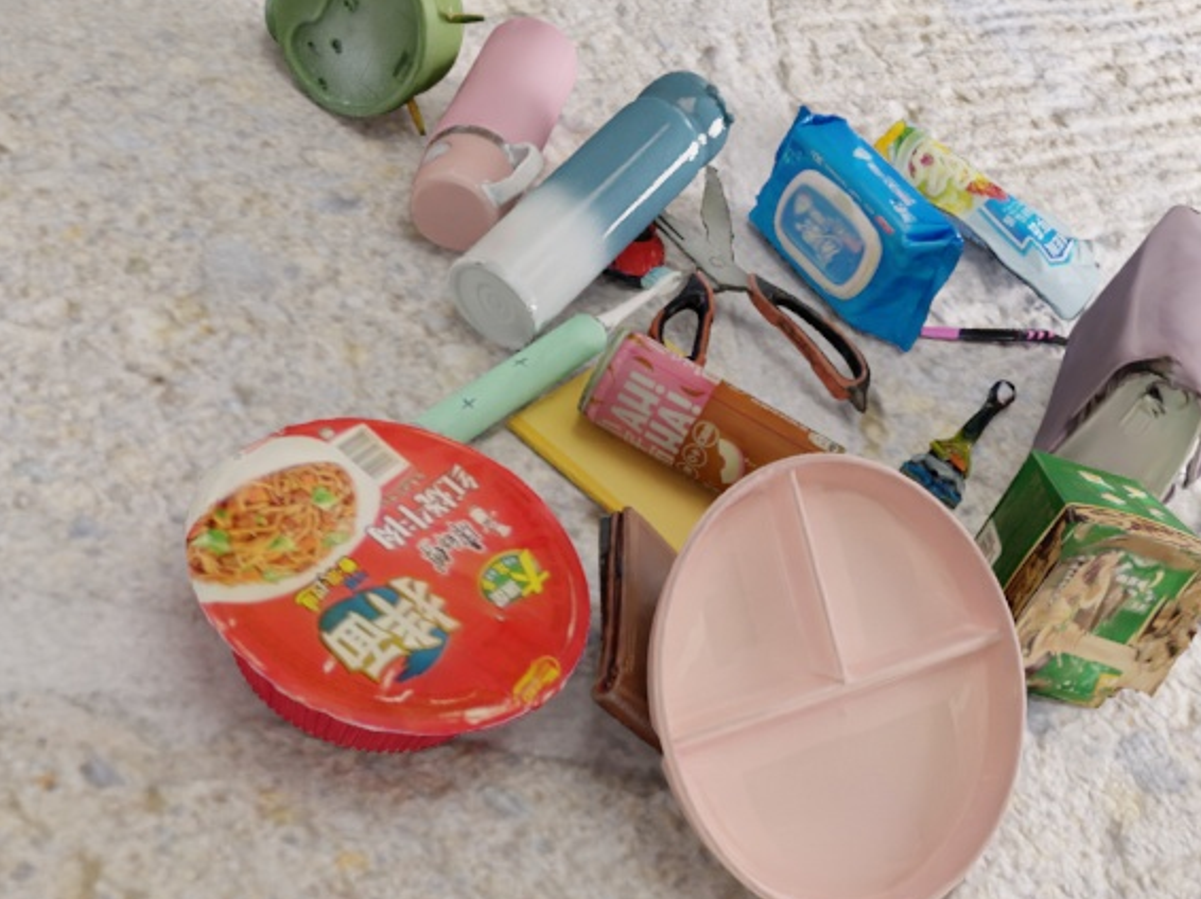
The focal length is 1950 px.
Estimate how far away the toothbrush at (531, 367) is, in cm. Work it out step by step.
Edge pixels: (437, 433), (680, 275)
Real size across the line of sight: about 16.4 cm
Apparent size = sqrt((680 - 437)^2 + (433 - 275)^2) = 290 px
Depth = focal length * real size / apparent size = 1950 * 16.4 / 290 = 110.3 cm
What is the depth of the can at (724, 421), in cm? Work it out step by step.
Edge pixels: (622, 335), (829, 452)
Real size across the line of sight: about 13.3 cm
Apparent size = sqrt((829 - 622)^2 + (452 - 335)^2) = 238 px
Depth = focal length * real size / apparent size = 1950 * 13.3 / 238 = 109.0 cm
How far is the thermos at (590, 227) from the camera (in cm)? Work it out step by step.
Edge pixels: (468, 325), (715, 87)
Real size across the line of sight: about 20.5 cm
Apparent size = sqrt((715 - 468)^2 + (325 - 87)^2) = 343 px
Depth = focal length * real size / apparent size = 1950 * 20.5 / 343 = 116.5 cm
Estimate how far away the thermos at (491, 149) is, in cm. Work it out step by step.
Edge pixels: (559, 29), (433, 243)
Real size across the line of sight: about 15.6 cm
Apparent size = sqrt((559 - 433)^2 + (243 - 29)^2) = 248 px
Depth = focal length * real size / apparent size = 1950 * 15.6 / 248 = 122.7 cm
